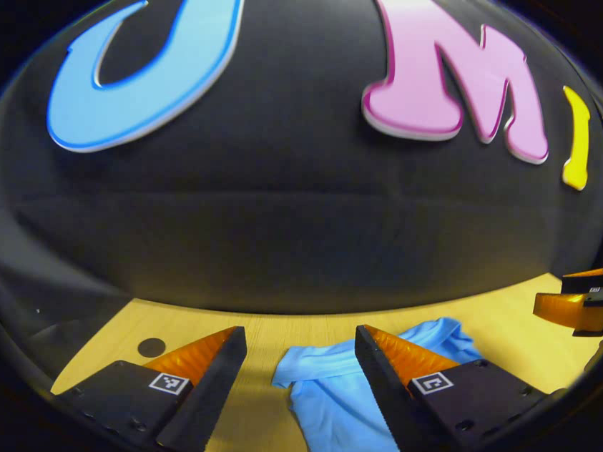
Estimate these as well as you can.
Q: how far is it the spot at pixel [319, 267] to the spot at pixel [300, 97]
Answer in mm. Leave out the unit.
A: 207
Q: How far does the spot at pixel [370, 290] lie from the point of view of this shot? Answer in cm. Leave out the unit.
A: 29.5
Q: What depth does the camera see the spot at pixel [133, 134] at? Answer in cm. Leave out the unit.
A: 17.4
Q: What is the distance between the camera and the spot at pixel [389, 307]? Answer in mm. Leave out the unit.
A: 326
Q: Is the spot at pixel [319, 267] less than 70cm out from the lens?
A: Yes.
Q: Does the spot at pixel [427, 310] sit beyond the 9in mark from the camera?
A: Yes.
